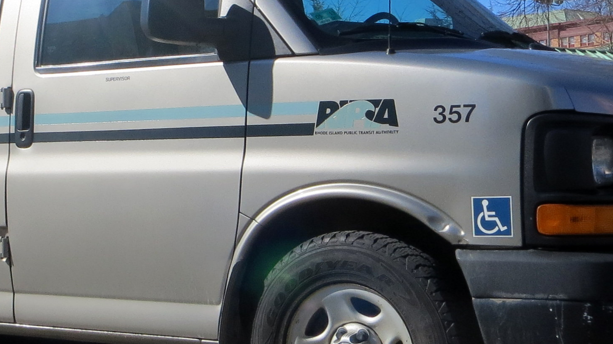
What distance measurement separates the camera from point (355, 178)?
13.4ft

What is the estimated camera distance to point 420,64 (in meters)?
4.07

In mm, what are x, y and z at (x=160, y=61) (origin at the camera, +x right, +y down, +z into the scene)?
(-560, -426, 4539)

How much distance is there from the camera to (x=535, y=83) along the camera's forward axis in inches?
152

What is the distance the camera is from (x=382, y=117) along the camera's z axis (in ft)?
13.3

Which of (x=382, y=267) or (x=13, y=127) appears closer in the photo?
(x=382, y=267)

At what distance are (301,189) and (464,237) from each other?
2.03 ft

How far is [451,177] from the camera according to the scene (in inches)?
155

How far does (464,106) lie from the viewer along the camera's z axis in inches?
155

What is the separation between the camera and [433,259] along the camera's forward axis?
4005 mm

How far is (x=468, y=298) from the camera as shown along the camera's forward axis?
13.1 feet

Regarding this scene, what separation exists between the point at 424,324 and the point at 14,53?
214 centimetres

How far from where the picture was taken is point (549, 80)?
3.88 m

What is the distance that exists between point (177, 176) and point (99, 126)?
43cm

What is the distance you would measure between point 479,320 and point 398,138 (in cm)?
65

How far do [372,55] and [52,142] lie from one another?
1414 mm

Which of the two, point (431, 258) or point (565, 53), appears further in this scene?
point (565, 53)

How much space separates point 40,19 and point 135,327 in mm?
1360

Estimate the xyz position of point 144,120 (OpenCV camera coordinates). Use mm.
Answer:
(-624, -199, 4545)

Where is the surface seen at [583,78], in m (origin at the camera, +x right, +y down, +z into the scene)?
(0.90, -0.31, 3.98)
